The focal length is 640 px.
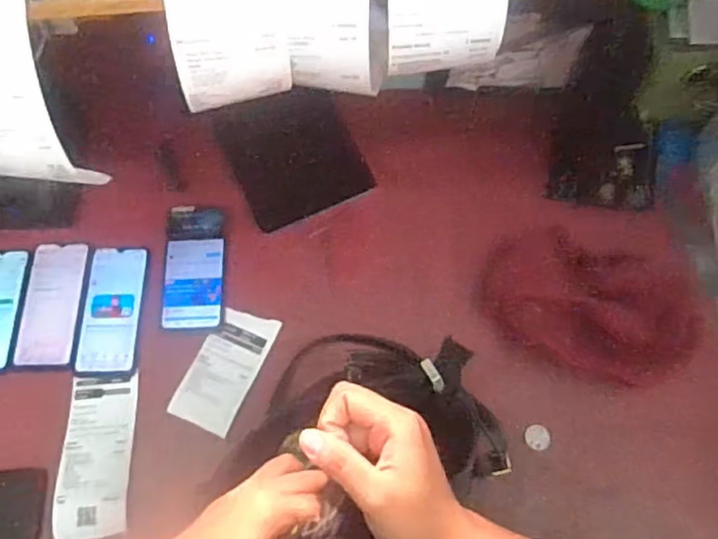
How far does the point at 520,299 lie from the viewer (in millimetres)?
759

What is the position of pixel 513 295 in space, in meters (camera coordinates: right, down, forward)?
(0.184, 0.031, 0.762)

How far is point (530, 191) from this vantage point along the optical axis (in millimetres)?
789

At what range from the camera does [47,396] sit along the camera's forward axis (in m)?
0.76

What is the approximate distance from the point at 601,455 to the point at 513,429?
104 millimetres

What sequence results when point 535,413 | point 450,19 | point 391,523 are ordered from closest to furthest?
1. point 391,523
2. point 450,19
3. point 535,413

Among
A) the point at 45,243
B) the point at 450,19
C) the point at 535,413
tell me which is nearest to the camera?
the point at 450,19

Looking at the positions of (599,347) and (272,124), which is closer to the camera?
(599,347)

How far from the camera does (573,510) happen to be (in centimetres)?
70.3

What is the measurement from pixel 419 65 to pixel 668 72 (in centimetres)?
50.1

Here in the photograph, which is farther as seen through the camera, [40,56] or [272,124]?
[272,124]

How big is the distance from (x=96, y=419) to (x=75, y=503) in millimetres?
93

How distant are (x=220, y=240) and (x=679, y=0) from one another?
1.998 feet

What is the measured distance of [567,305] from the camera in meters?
0.76

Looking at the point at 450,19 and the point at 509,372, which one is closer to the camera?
the point at 450,19

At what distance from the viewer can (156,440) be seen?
0.73m

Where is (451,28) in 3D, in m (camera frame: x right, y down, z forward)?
(0.063, -0.163, 0.432)

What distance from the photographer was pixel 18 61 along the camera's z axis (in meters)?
0.43

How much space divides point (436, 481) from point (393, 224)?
1.586ft

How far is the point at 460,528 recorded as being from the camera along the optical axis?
38.2 centimetres

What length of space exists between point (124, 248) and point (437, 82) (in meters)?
0.47

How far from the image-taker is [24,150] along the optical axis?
46.4 centimetres

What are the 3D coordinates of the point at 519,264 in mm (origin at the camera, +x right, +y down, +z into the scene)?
(195, -6, 773)
